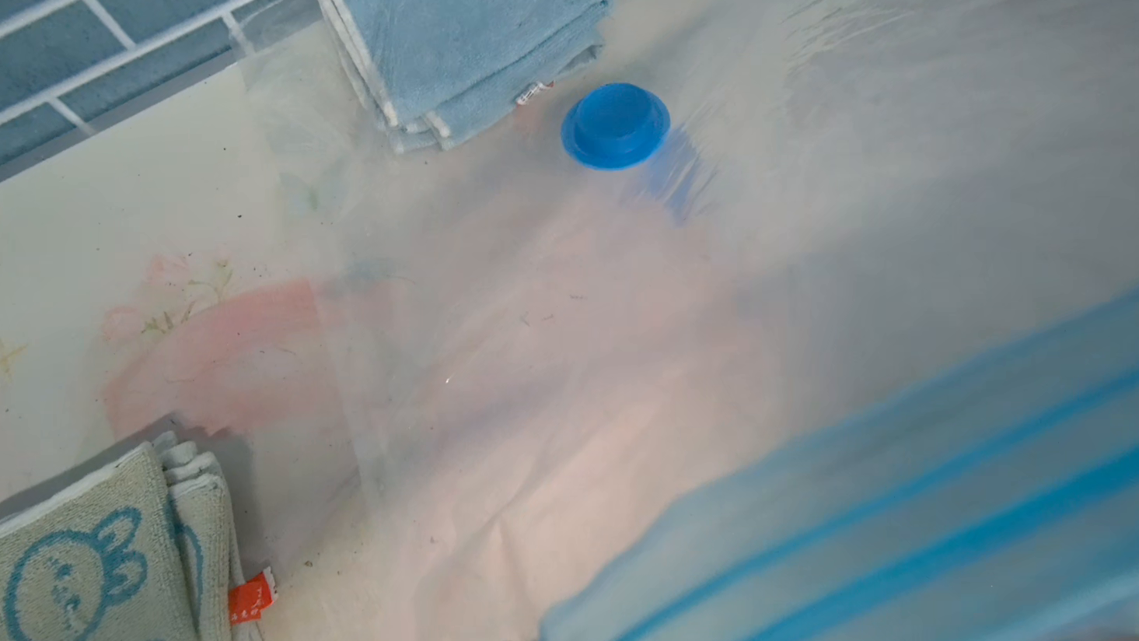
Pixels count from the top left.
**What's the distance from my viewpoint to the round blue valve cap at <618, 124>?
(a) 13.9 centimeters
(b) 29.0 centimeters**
(b) 29.0 centimeters

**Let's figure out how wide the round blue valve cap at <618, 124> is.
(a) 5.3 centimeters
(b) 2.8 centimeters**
(a) 5.3 centimeters

